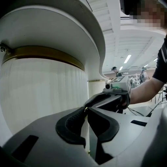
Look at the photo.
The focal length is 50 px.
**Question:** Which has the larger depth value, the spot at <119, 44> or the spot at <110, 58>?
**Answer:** My answer is the spot at <110, 58>.

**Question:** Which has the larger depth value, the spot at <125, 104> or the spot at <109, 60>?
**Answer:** My answer is the spot at <109, 60>.

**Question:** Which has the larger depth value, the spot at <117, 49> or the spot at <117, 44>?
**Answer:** My answer is the spot at <117, 49>.

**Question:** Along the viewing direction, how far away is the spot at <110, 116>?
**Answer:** About 0.06 m.

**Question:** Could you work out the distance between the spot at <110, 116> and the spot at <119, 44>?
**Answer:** The distance is about 3.09 m.

